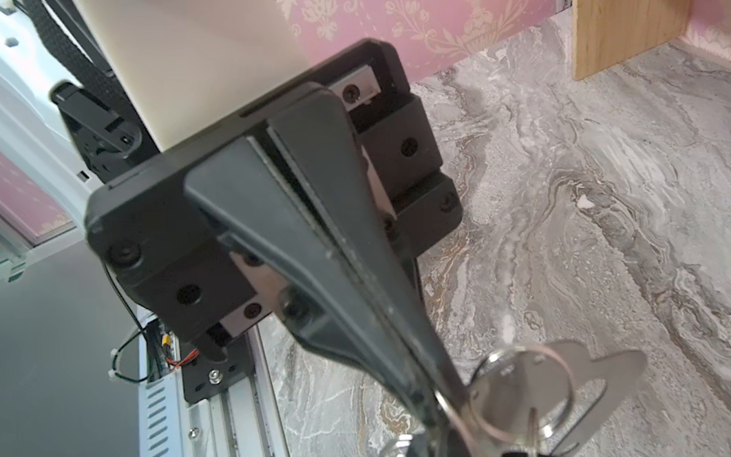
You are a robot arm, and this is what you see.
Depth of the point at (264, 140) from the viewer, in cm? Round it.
Approx. 13 cm
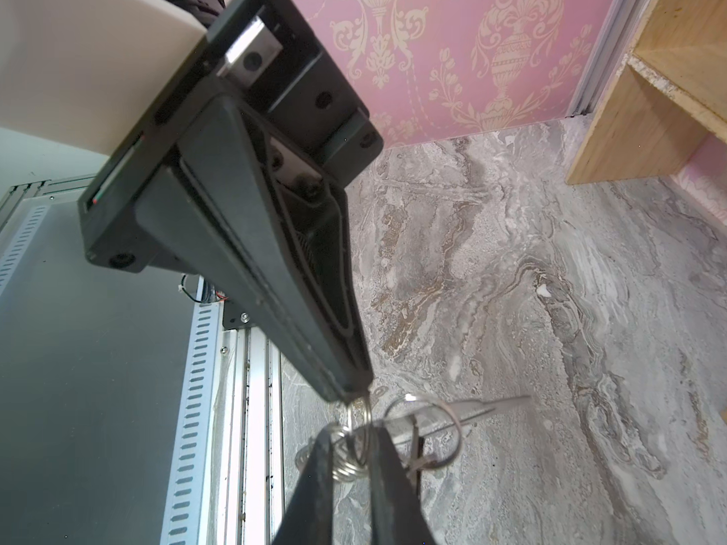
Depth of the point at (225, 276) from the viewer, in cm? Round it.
Approx. 9 cm
